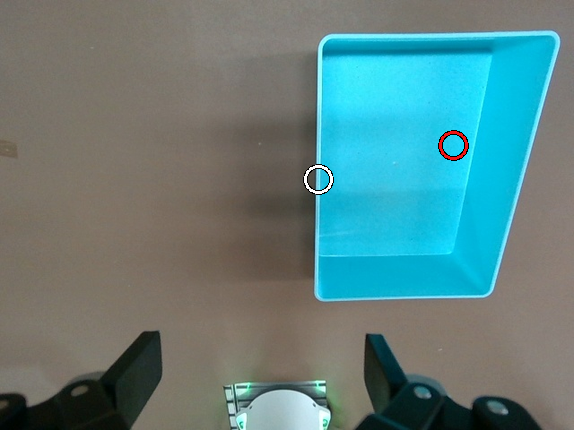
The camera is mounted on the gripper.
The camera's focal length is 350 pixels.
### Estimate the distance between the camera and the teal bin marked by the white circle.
15.7 inches.

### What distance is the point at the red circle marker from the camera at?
19.0 inches.

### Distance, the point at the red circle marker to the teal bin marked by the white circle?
8.6 inches.

